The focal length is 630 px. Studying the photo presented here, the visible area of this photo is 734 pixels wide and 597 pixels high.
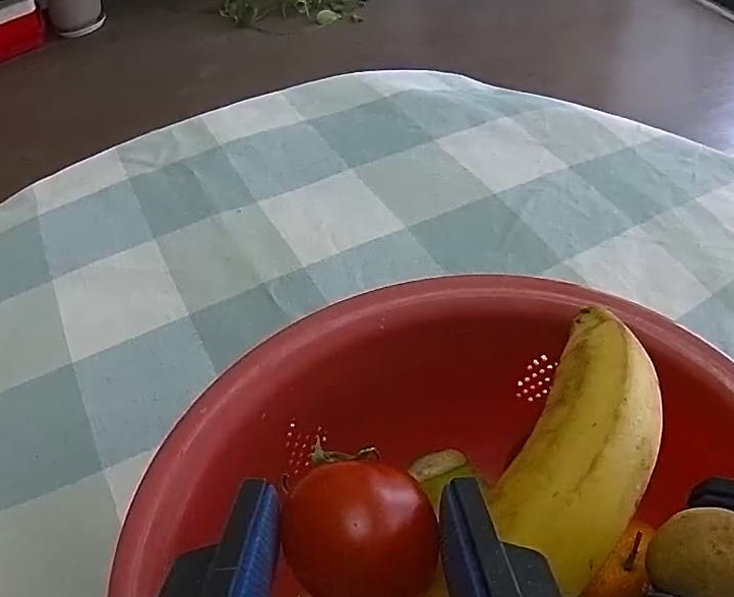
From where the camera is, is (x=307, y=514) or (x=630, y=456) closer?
(x=307, y=514)

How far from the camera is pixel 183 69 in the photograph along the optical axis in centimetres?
139.1

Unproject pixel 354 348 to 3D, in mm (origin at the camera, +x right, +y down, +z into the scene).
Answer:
(-4, 14, 178)

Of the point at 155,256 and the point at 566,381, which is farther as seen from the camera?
the point at 155,256

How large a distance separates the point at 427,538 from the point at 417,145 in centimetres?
26.1

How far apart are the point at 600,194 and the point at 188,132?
230 mm

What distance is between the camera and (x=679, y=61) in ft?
4.983

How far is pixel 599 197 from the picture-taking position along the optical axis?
0.307m

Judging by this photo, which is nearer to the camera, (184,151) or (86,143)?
(184,151)

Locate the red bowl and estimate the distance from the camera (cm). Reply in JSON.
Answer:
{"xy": [417, 339], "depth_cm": 18.4}

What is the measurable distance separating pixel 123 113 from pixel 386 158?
3.719 ft

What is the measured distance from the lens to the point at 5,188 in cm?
110.3

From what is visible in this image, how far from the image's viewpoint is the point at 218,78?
134.9 centimetres

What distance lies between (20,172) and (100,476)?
3.818 ft

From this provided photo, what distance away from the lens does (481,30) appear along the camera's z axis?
1.551 m

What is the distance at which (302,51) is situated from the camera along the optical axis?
56.58 inches

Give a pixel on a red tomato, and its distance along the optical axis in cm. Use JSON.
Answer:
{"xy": [362, 540], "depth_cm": 9.8}

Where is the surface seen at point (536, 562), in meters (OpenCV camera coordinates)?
(0.027, 0.041, 0.090)

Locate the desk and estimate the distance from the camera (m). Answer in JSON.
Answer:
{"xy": [51, 319], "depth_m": 0.251}

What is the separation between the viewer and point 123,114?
1.258m
